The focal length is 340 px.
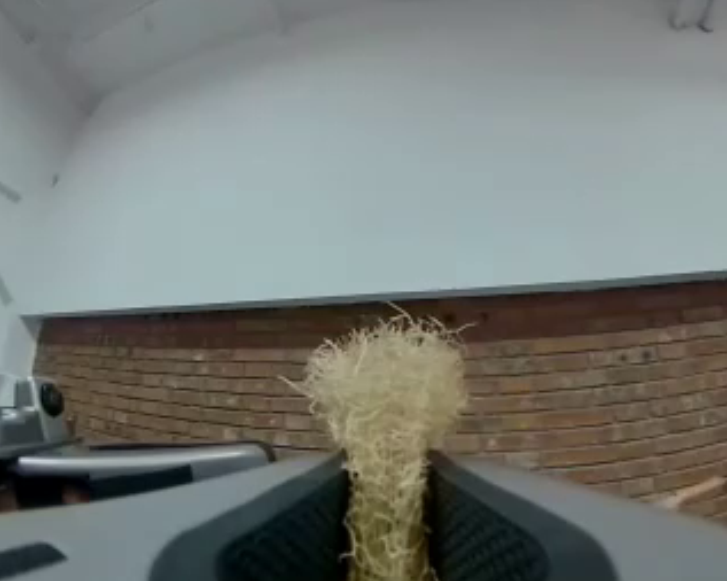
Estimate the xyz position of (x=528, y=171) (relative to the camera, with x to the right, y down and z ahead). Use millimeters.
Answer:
(567, -413, 1083)

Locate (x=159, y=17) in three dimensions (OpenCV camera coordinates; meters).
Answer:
(-1.309, -1.689, 1.675)

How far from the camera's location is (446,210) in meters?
1.118

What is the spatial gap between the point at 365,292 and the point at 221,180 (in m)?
0.880

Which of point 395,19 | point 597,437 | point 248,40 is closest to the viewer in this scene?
point 597,437

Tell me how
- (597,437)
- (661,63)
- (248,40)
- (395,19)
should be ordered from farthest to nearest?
(248,40) → (395,19) → (661,63) → (597,437)

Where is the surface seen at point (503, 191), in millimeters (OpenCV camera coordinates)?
(468, -332, 1085)

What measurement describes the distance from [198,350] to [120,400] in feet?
1.698

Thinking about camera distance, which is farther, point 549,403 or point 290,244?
point 290,244

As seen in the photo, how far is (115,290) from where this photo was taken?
56.71 inches

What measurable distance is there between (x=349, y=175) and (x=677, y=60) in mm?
1633

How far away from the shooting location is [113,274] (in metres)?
1.478

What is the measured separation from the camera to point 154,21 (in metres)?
1.697

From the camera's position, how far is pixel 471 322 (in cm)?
112.0

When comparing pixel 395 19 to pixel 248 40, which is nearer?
pixel 395 19

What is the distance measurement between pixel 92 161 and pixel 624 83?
2.969 m

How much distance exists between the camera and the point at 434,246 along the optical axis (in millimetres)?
1089

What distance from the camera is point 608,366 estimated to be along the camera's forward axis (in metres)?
0.953

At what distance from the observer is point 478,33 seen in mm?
1367

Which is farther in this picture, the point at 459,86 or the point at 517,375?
the point at 459,86

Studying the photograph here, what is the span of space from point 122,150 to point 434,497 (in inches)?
96.36

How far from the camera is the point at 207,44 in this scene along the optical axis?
6.157ft

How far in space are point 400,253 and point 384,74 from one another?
0.905 meters
